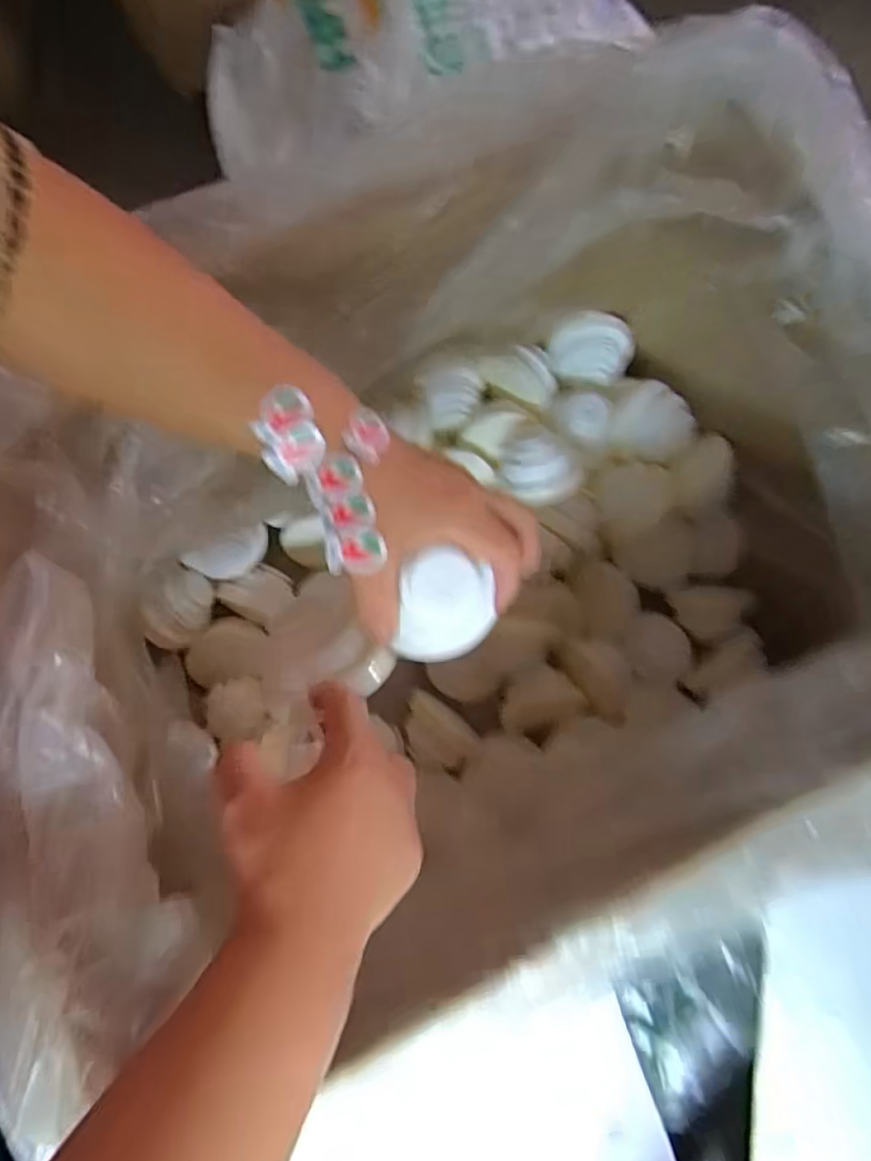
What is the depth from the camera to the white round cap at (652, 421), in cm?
63.9
